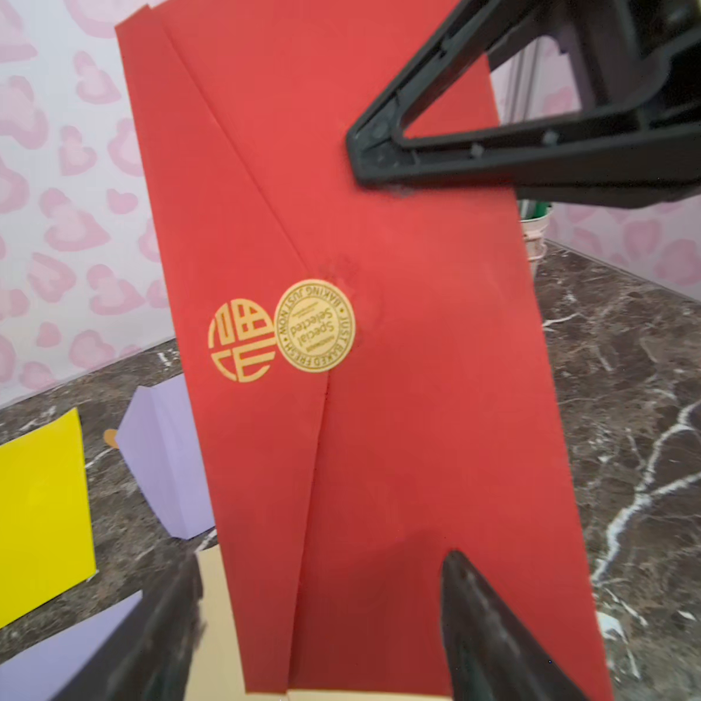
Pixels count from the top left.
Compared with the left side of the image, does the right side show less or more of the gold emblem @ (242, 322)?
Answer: less
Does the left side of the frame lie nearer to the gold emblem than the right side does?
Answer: yes
